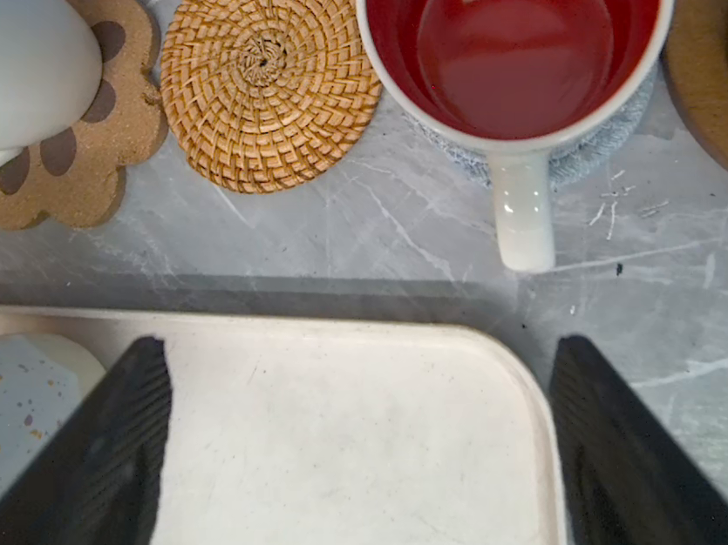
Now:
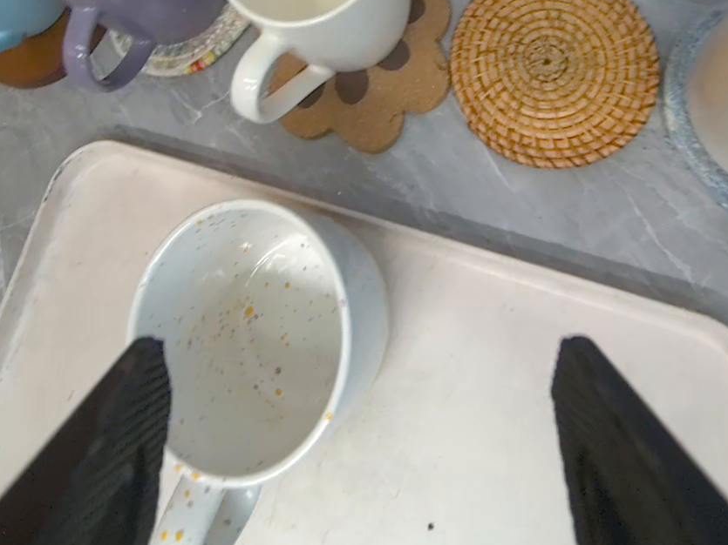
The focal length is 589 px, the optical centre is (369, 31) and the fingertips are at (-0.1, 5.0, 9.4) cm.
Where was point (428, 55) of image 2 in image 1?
[135, 91]
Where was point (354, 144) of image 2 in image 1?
[71, 222]
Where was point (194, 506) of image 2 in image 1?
out of view
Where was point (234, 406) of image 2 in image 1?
out of view
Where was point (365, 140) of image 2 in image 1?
[81, 214]
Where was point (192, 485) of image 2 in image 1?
out of view
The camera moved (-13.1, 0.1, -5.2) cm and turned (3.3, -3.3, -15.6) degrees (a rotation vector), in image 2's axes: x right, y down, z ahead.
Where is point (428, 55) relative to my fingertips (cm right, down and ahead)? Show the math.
Match in image 1: (135, 91)
Lens distortion: small
With the camera's turn undone = (135, 91) rotated by (-3.3, 3.3, 15.6) degrees = (160, 64)
Shift in x = 160 − 428 = -268 px
Pixels from centre = 160 − 369 = -209 px
Depth = (focal length × move right − pixels from centre × move ahead) ÷ shift = (589 × (-13.1) − (-209) × (-5.2)) ÷ (-268) = (-7715.9 − 1086.8) ÷ (-268) = -8802.7 ÷ (-268) = 32.8 cm
Right of the camera = (x − centre x) × depth ÷ focal length = (428 − 369) × 32.8 ÷ 589 = 3.3 cm
Down from the camera = (y − centre y) × depth ÷ focal length = (55 − 31) × 32.8 ÷ 589 = 1.3 cm
From the fingertips = (right, down, depth) − fingertips = (3.3, 1.3, 32.8) − (-0.1, 5.0, 9.4) = (3.4, -3.7, 23.4) cm
Between the fingers? no
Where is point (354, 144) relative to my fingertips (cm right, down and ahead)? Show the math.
Match in image 1: (71, 222)
Lens distortion: small
With the camera's turn undone = (71, 222) rotated by (-3.3, 3.3, 15.6) degrees = (64, 171)
Shift in x = 64 − 354 = -290 px
Pixels from centre = 64 − 369 = -305 px
Depth = (focal length × move right − pixels from centre × move ahead) ÷ shift = (589 × (-13.1) − (-305) × (-5.2)) ÷ (-290) = (-7715.9 − 1586) ÷ (-290) = -9301.9 ÷ (-290) = 32.1 cm
Right of the camera ≈ -0.8 cm
Down from the camera ≈ 5.8 cm
From the fingertips = (right, down, depth) − fingertips = (-0.8, 5.8, 32.1) − (-0.1, 5.0, 9.4) = (-0.7, 0.8, 22.7) cm
Between the fingers? no
